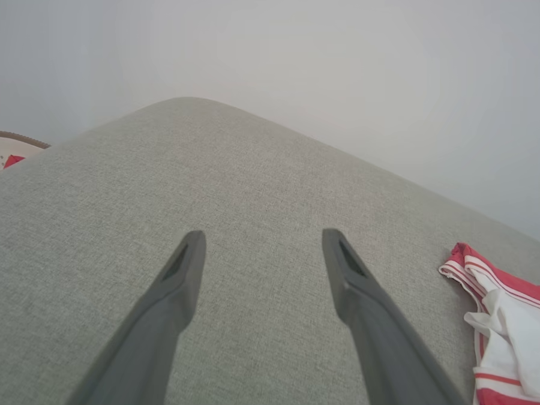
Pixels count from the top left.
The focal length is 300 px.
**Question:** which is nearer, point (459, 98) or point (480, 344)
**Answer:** point (480, 344)

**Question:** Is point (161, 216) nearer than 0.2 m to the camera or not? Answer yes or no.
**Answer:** no

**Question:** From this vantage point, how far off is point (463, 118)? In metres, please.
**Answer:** 0.585

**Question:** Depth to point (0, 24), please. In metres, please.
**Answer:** 0.492

